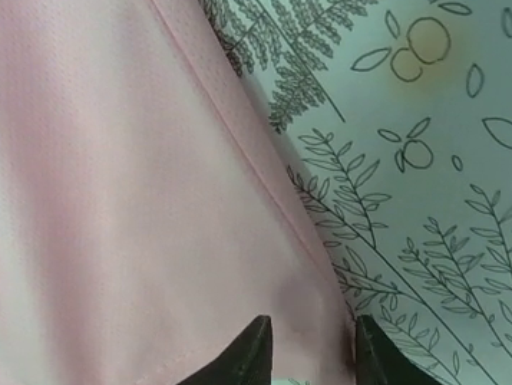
**Question:** fingertips to the pink cloth at pixel (x=30, y=163) under 2 inches?
a: No
b: Yes
**Answer:** a

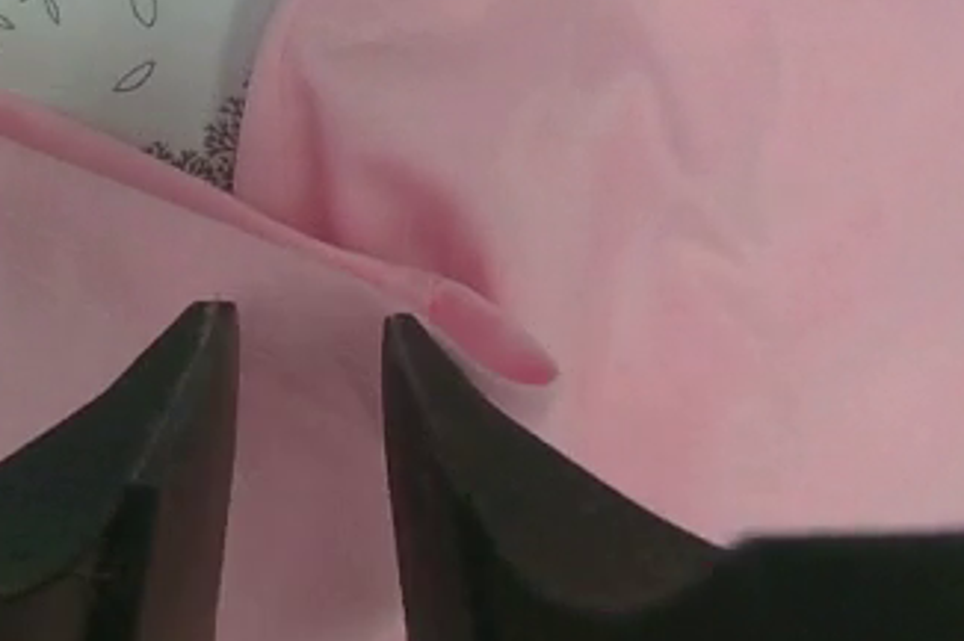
**Question:** fingertips to the pink t-shirt at pixel (x=808, y=7) under 2 inches?
a: No
b: Yes
**Answer:** a

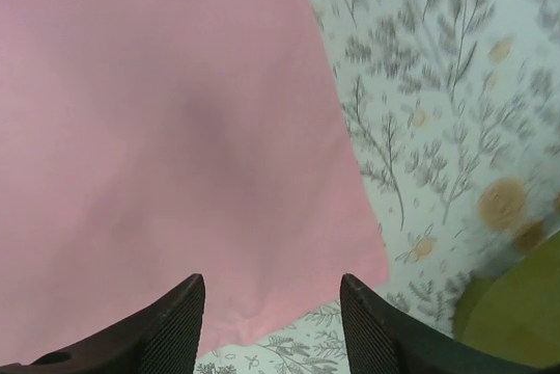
**Question:** fingertips to the pink t-shirt at pixel (x=130, y=152) under 9 inches?
a: Yes
b: No
**Answer:** a

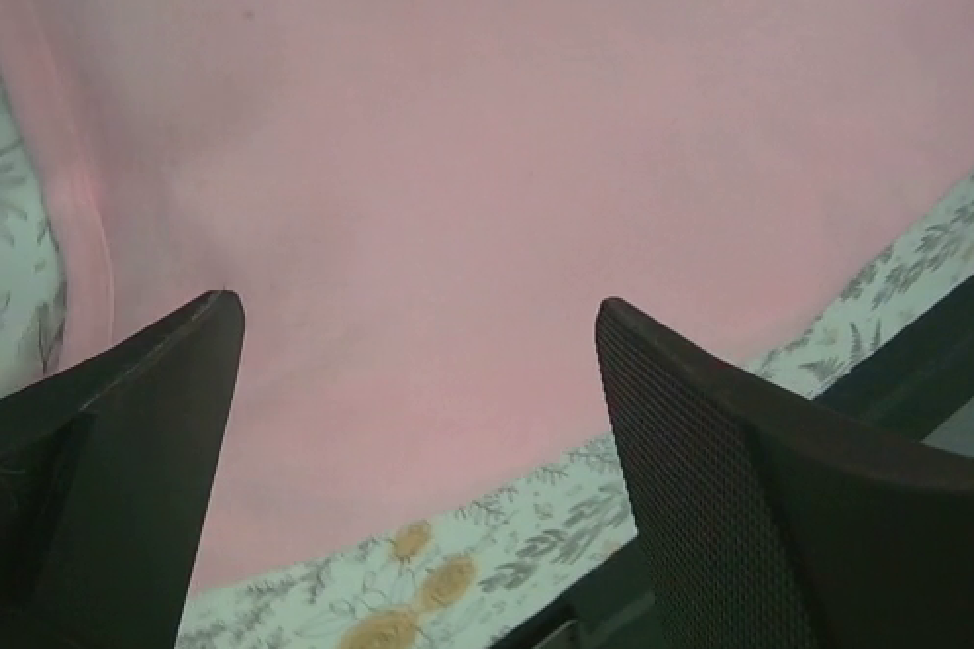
**Question:** fingertips to the pink t-shirt at pixel (x=494, y=73) under 9 inches?
a: Yes
b: No
**Answer:** a

